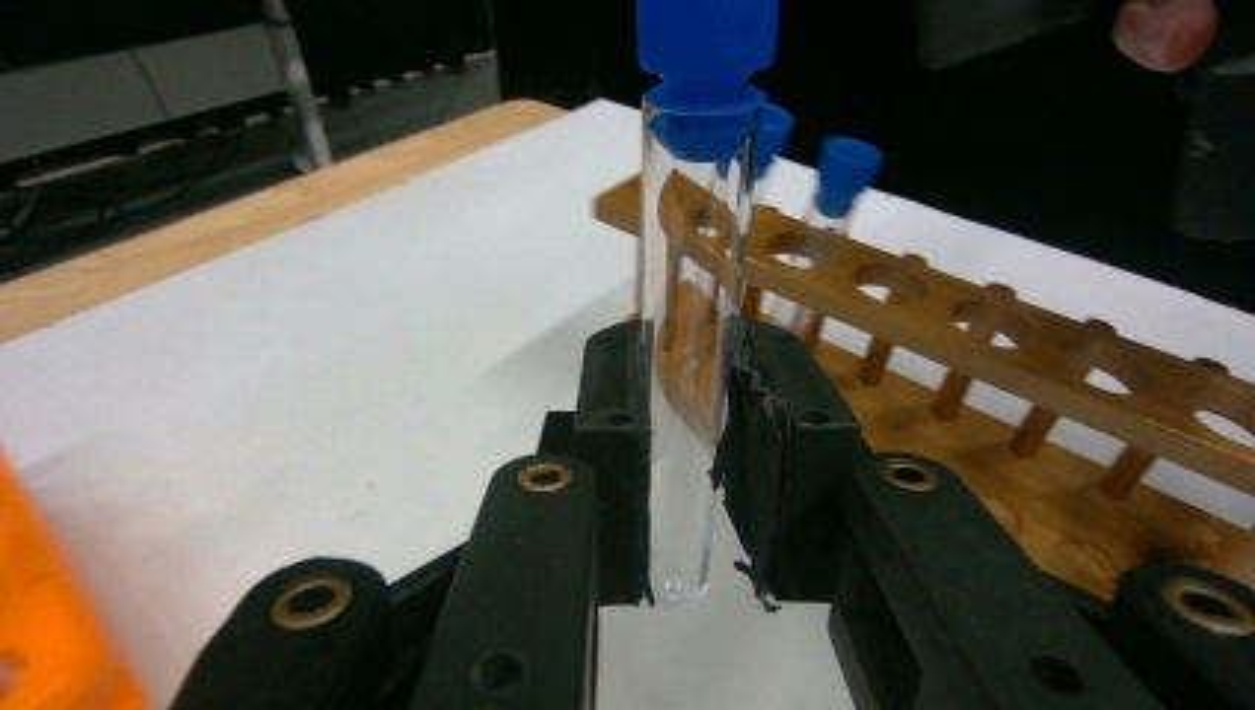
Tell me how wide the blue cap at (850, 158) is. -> 0.6 in
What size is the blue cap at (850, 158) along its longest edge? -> 0.8 in
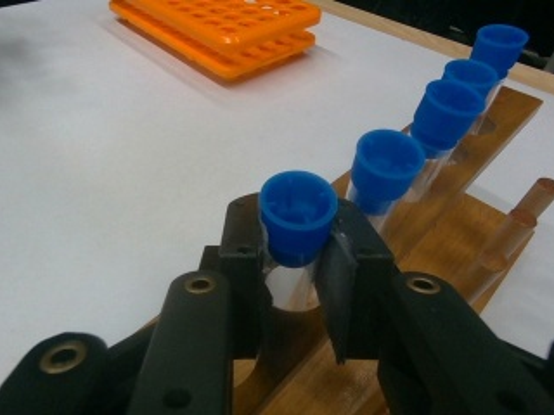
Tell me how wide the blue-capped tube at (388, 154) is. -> 0.5 in
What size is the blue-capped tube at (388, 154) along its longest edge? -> 0.7 in
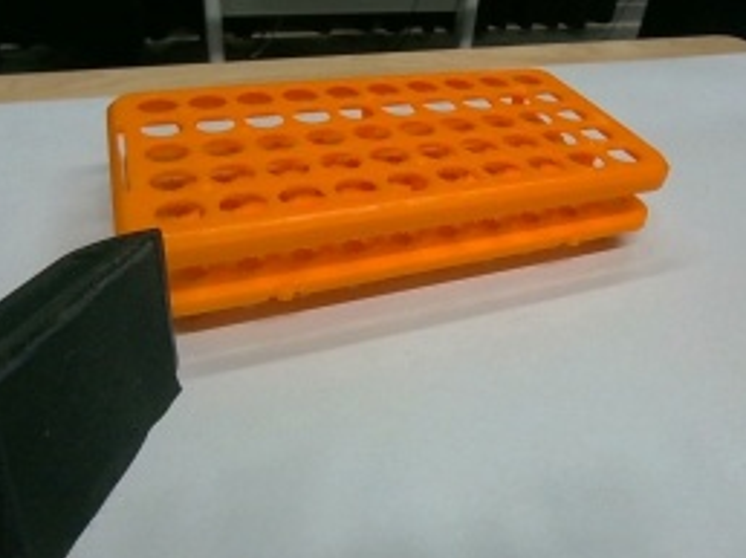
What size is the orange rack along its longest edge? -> 9.5 in
